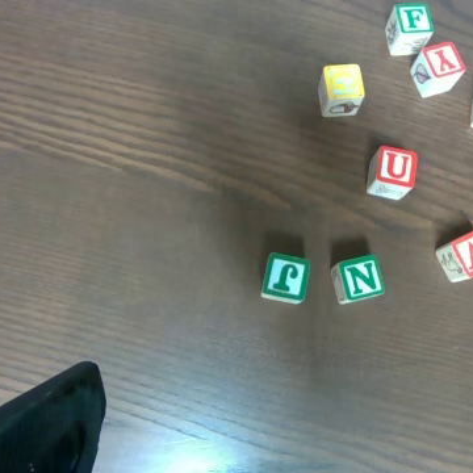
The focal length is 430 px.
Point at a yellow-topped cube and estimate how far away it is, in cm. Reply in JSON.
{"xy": [340, 91], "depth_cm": 34.2}
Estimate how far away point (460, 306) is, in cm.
34.2
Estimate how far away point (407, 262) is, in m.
0.35
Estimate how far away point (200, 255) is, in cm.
33.1
